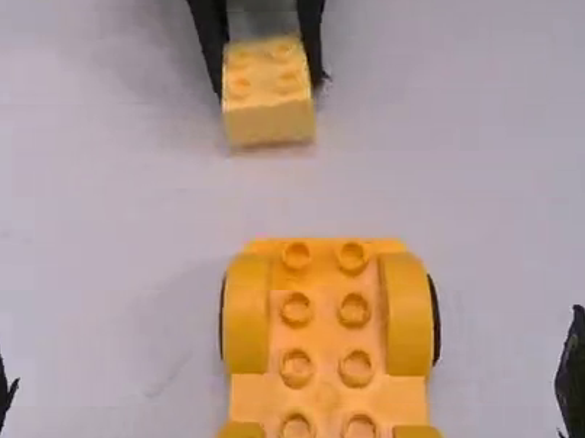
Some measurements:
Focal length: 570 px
sideways move to the yellow block near <269, 108> = left 0.004 meters
the yellow block near <269, 108> depth (from camera) = 0.205 meters
